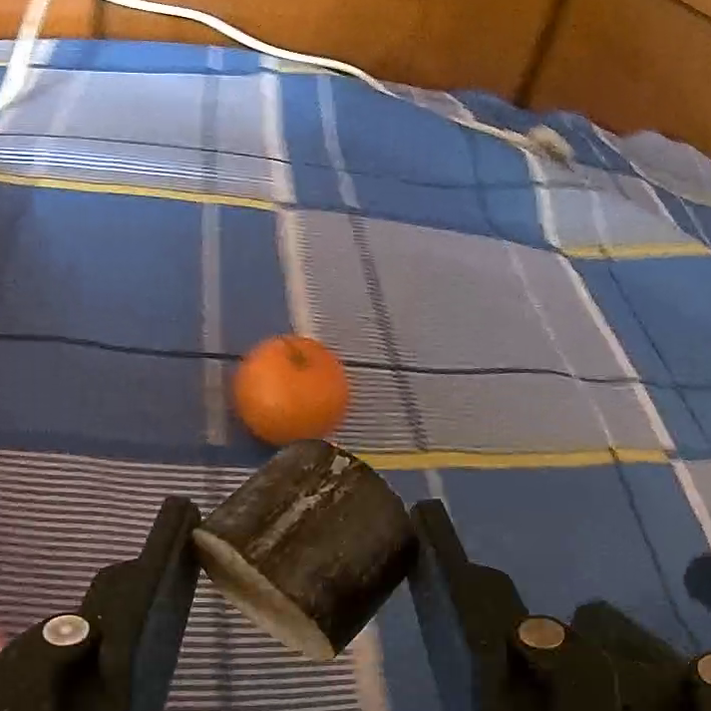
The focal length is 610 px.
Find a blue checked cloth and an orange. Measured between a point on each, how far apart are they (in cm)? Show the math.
Blue checked cloth: at (590, 347), depth ≈ 29.6 cm
Orange: at (291, 388), depth ≈ 19.7 cm
Difference in the image plane ≈ 15.6 cm
Depth difference = 29.6 - 19.7 = 9.9 cm
Total distance = sqrt(difference in the image plane^2 + depth difference^2) = sqrt(15.6^2 + 9.9^2) = 18.5 cm
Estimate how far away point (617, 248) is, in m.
0.360
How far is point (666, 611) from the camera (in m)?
0.191
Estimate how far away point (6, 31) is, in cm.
41.9
